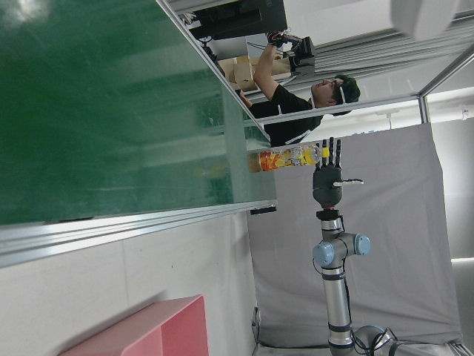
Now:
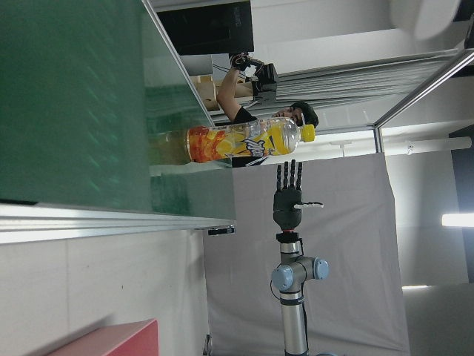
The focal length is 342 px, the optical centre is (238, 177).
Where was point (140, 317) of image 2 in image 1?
[190, 292]
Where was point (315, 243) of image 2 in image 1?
[358, 219]
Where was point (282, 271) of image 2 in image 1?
[323, 248]
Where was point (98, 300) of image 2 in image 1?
[151, 279]
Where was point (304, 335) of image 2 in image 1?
[347, 309]
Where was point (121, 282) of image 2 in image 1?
[170, 263]
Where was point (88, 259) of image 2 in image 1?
[141, 244]
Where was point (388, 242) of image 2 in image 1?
[435, 216]
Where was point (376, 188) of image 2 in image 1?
[422, 160]
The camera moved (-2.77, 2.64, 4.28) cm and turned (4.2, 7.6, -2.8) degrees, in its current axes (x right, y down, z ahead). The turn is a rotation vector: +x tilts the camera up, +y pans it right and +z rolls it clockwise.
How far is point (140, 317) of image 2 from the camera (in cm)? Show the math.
Same point in image 1: (190, 292)
Lens distortion: small
Corrected for the turn = (190, 292) rotated by (-4.2, -7.6, 2.8) degrees = (134, 321)
Disparity in x = 134 - 140 = -6 px, too small to triangulate
Estimated depth ≈ 77.8 cm
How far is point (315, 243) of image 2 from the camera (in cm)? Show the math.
Same point in image 1: (358, 219)
Lens distortion: small
Corrected for the turn = (358, 219) rotated by (-4.2, -7.6, 2.8) degrees = (307, 247)
Disparity in x = 307 - 315 = -8 px, too small to triangulate
Estimated depth ≈ 164.2 cm
